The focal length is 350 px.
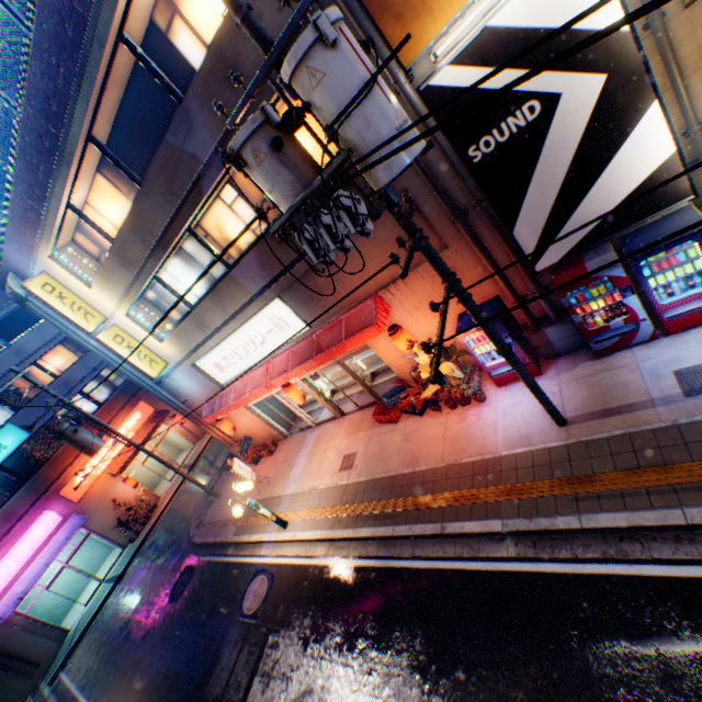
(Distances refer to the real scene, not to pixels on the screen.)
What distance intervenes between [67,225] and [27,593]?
64.7ft

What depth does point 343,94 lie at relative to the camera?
369 cm

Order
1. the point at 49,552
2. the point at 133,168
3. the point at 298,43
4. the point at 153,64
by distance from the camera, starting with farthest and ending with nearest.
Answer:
the point at 49,552 > the point at 133,168 > the point at 153,64 > the point at 298,43

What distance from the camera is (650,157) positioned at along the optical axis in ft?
19.0

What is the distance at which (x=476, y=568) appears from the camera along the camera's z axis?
6816 mm

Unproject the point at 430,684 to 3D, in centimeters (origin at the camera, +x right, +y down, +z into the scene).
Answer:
(137, 575, 605)

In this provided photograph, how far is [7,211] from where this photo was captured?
11461 mm

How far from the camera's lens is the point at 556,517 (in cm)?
625

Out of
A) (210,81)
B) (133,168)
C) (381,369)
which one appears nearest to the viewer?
(210,81)

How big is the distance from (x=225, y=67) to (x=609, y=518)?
419 inches

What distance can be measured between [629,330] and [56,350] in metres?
29.9

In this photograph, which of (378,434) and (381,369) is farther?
(381,369)

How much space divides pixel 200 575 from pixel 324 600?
7.77m

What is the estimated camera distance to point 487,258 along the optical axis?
24.8 ft

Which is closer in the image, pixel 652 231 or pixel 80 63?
pixel 652 231

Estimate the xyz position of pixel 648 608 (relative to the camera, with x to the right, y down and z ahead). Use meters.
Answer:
(4.14, 3.57, 4.88)

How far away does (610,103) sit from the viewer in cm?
550

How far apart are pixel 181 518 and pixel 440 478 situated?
17.0 metres

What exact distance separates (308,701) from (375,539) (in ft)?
11.0

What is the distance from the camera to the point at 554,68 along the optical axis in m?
5.41

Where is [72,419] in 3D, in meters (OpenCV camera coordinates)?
(-11.14, 2.75, 14.06)

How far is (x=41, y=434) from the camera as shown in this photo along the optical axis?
2120cm

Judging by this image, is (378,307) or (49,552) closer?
(378,307)
